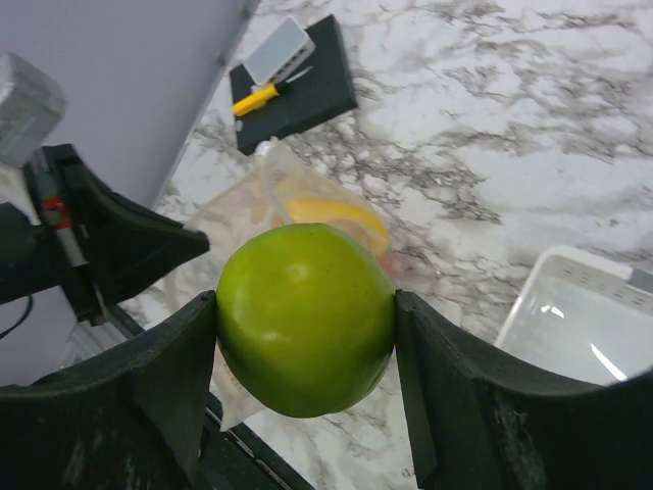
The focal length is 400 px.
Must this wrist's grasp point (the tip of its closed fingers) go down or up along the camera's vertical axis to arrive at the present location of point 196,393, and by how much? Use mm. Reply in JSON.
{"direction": "down", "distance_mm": 20}

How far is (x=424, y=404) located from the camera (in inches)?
3.95

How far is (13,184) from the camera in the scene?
0.20 meters

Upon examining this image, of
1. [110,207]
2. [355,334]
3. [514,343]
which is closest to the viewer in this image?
[355,334]

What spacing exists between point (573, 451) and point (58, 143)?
752 mm

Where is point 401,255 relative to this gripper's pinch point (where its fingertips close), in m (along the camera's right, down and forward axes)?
(0.094, -0.010, 0.341)

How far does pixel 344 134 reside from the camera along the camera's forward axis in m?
0.57

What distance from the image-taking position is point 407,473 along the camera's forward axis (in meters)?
0.43

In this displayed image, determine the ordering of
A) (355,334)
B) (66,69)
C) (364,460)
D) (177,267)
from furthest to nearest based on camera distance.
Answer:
1. (66,69)
2. (364,460)
3. (177,267)
4. (355,334)

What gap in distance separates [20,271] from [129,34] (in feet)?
1.85

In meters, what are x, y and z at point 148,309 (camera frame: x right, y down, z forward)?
(-0.310, 0.106, 0.681)

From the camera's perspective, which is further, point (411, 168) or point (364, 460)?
point (411, 168)

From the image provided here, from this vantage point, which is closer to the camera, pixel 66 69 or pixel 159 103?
pixel 66 69

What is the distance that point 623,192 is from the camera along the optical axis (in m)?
0.40

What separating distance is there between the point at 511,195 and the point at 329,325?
1.277 ft

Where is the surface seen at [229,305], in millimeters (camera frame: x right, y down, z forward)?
(-33, 19, 130)

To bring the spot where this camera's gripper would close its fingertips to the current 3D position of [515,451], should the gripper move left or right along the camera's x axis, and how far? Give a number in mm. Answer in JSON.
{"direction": "right", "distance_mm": 32}

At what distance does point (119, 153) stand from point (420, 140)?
1.708 feet

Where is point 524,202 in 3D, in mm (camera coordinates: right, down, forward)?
(215, -50, 437)

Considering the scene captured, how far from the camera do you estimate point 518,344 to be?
40.5cm

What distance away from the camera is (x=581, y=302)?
39.0 centimetres

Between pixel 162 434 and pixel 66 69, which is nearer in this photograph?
pixel 162 434

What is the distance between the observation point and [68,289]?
240 millimetres

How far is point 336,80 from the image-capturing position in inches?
22.28

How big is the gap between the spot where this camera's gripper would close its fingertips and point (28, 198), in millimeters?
166

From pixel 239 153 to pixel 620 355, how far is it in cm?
57.1

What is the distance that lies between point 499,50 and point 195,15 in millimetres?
526
